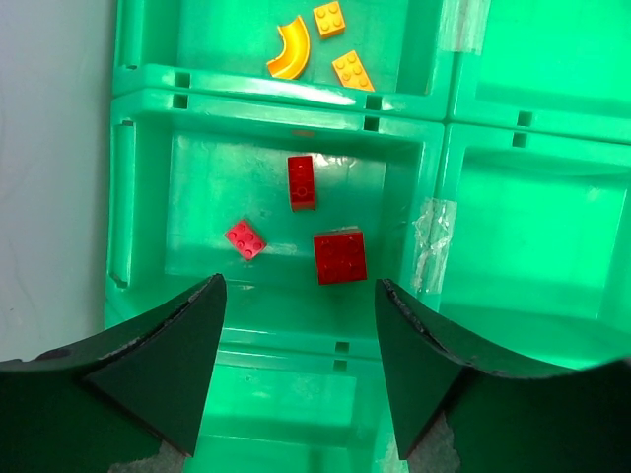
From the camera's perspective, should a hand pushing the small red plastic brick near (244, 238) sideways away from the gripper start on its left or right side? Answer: Right.
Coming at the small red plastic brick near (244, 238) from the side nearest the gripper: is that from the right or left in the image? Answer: Right.
